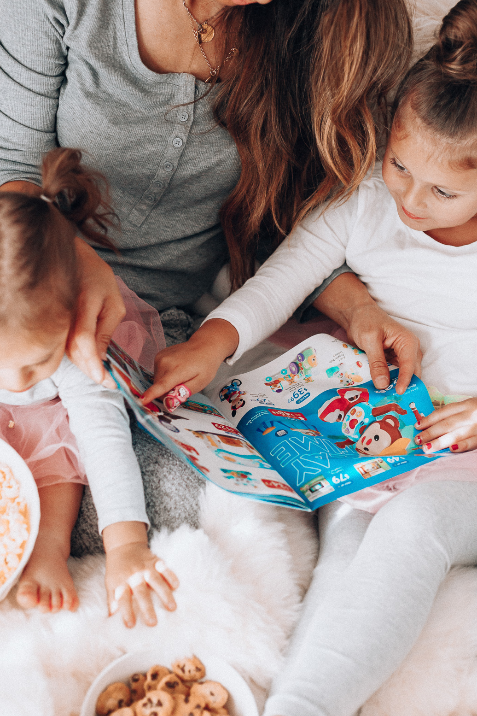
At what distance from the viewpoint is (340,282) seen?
3.80 feet

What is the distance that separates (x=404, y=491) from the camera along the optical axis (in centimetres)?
89

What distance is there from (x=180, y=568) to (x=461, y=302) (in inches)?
24.9

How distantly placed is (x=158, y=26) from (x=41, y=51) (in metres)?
0.17

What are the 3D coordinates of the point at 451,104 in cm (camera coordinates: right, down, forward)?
(30, -36, 92)

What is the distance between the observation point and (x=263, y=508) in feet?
2.86

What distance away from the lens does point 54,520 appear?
860 millimetres

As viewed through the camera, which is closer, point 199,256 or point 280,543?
point 280,543

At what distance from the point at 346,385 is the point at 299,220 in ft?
0.95

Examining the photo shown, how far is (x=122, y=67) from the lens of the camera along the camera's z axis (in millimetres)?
911

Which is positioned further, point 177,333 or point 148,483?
point 177,333

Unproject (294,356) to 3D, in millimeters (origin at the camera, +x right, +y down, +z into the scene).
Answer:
(91, -3, 1079)

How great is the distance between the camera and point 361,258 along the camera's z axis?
1142 mm

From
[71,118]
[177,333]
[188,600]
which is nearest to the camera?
[188,600]

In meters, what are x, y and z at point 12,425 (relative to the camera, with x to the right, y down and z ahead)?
(-0.32, 0.09, 0.92)

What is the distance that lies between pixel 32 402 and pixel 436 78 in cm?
74

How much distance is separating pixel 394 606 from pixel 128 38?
2.64ft

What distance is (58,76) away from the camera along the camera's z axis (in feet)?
3.02

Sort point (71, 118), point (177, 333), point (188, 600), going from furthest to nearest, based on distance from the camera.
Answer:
point (177, 333)
point (71, 118)
point (188, 600)

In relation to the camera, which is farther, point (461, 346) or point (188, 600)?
point (461, 346)

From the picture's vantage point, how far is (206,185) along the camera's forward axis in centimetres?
104

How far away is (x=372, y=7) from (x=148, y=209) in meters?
0.43

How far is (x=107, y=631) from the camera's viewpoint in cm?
76
